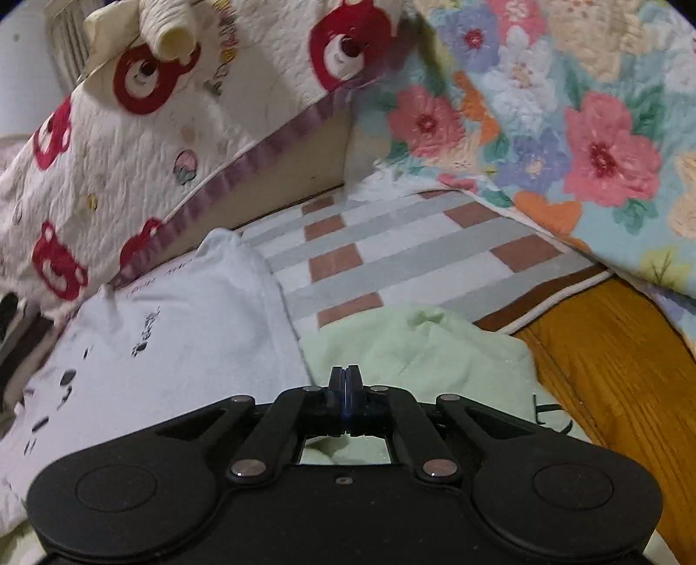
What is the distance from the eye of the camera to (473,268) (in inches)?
12.82

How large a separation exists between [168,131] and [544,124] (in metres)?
0.748

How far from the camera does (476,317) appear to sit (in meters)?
0.270

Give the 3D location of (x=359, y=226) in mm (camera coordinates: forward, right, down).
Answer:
(500, 24, -115)

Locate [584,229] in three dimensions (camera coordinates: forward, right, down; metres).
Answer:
(0.267, 0.255, -0.074)

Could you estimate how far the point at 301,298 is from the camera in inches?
15.32

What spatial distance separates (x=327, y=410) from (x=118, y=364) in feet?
1.505

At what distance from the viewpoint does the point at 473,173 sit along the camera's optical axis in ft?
1.602

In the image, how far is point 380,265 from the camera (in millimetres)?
390

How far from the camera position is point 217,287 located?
0.472m

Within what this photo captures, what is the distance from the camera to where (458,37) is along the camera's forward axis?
43.0 centimetres

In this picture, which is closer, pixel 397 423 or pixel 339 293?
pixel 397 423

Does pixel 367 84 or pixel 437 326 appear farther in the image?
pixel 367 84

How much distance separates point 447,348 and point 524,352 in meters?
0.061

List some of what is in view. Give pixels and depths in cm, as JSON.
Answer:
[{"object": "green quilt", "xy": [417, 347], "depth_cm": 21.0}, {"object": "bear-print quilt", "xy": [152, 130], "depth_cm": 57.7}]

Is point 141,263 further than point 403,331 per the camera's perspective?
Yes

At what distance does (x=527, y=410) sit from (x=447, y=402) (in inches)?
3.84

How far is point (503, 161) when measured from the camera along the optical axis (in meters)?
0.459
